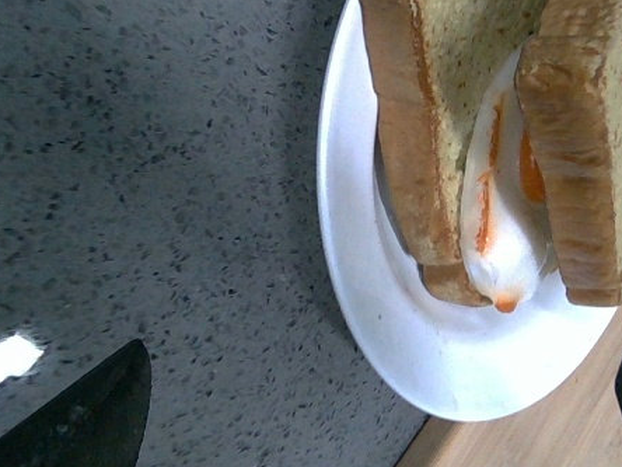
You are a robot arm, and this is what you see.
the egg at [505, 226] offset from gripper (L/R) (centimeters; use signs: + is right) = +5
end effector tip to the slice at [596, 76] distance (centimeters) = 7
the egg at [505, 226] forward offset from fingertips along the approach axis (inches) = 3
